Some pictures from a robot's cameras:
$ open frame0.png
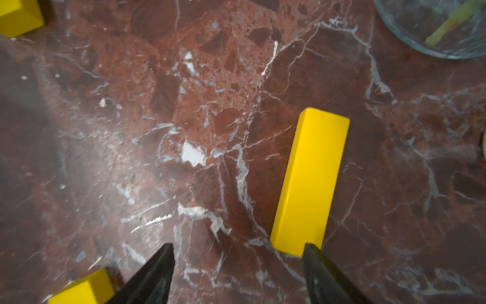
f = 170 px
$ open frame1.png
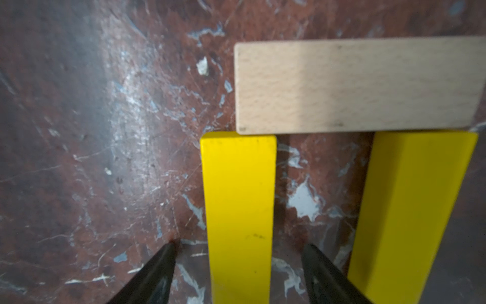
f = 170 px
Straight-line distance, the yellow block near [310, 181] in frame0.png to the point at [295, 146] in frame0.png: 2.4 centimetres.
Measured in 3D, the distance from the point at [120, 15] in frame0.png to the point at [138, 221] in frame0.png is 14.8 centimetres.
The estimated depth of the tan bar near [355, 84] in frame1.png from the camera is 6.0 centimetres.
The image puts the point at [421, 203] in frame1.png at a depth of 7.3 centimetres.
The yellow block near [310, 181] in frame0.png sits 11.2 centimetres from the camera.
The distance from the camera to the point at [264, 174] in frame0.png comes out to 12.6 centimetres.
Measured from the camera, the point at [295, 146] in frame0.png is 11.8 centimetres away.
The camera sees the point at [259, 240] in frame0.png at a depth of 12.5 centimetres.
